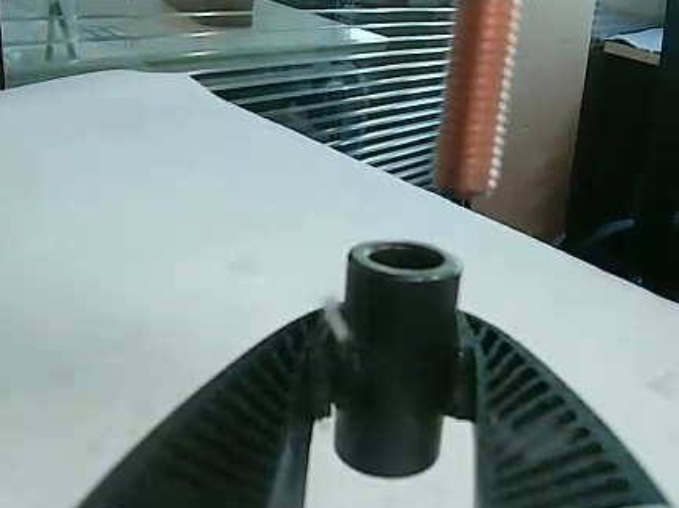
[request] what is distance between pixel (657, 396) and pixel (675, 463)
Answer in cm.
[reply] Approx. 4.9 cm
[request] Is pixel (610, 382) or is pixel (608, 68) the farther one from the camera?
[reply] Pixel (608, 68)
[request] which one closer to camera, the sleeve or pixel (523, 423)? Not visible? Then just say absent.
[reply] Pixel (523, 423)
